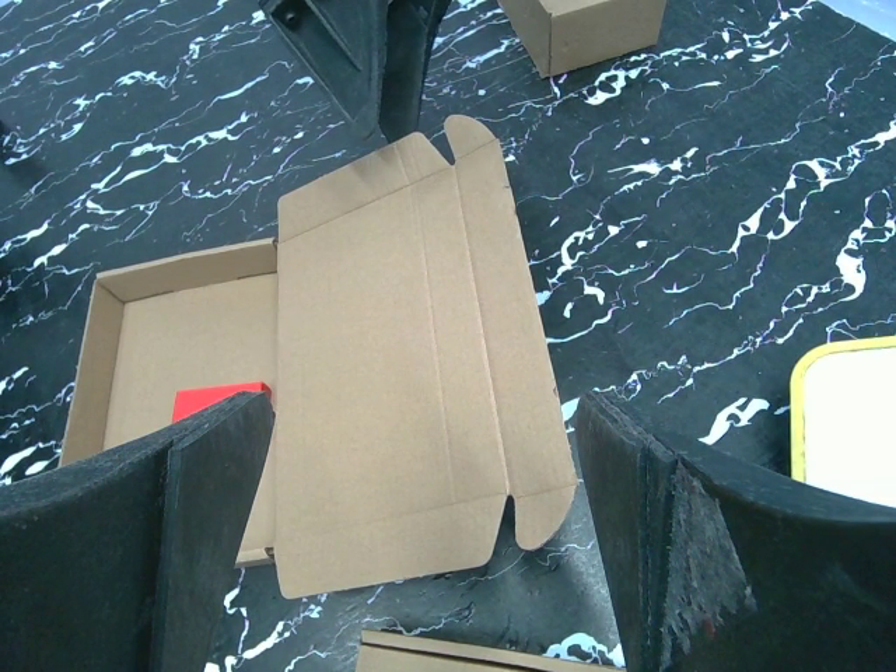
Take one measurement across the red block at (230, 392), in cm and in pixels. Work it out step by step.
Actual span: about 5.7 cm
Endpoints: (174, 407), (265, 384)
Span in pixels = sqrt((265 - 174)^2 + (407 - 384)^2) = 94 px
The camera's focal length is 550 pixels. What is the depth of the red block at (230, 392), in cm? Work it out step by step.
Distance = focal length * actual span / span in pixels = 550 * 5.7 / 94 = 33.4 cm
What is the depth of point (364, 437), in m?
0.276
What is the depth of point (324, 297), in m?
0.325
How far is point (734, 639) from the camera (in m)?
0.075
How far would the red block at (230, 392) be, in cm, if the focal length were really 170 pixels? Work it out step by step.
Distance = focal length * actual span / span in pixels = 170 * 5.7 / 94 = 10.3 cm
